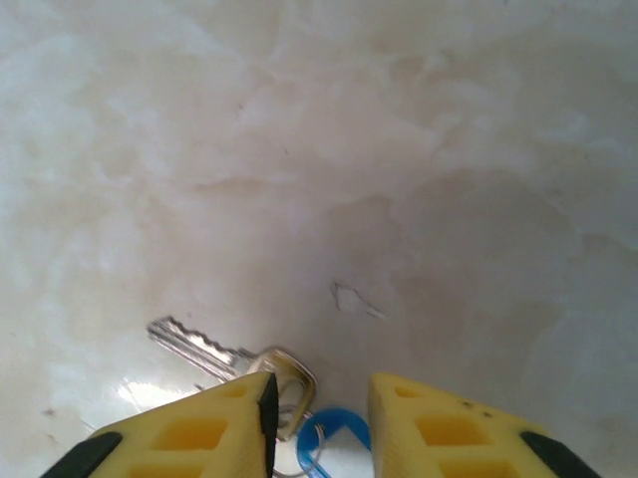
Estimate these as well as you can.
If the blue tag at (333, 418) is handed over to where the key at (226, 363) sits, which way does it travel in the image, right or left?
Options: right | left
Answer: left
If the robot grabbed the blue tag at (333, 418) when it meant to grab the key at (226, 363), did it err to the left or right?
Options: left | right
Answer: right
